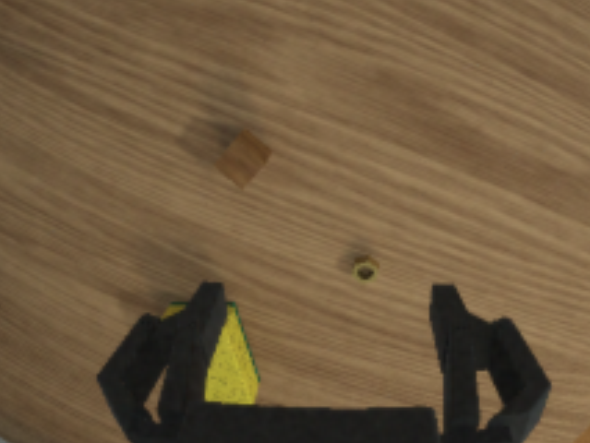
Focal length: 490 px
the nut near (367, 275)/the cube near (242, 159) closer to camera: The cube.
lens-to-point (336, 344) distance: 429 millimeters.
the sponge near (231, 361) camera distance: 406 millimeters.
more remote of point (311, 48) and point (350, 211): Point (350, 211).
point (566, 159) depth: 318 millimeters.
